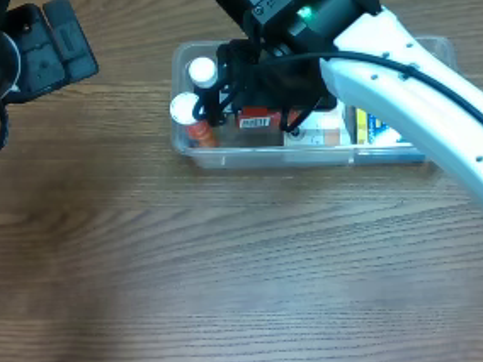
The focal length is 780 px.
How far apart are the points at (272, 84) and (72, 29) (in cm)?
18.0
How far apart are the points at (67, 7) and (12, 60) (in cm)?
8.3
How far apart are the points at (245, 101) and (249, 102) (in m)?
0.004
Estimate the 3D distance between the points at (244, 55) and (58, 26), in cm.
18.5
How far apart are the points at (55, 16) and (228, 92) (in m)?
0.19
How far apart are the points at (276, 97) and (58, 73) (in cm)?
20.7
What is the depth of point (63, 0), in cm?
62.7
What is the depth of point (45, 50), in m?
0.60
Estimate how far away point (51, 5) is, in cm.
62.6
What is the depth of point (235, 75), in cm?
73.2
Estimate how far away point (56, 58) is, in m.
0.60
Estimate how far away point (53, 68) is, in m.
0.60
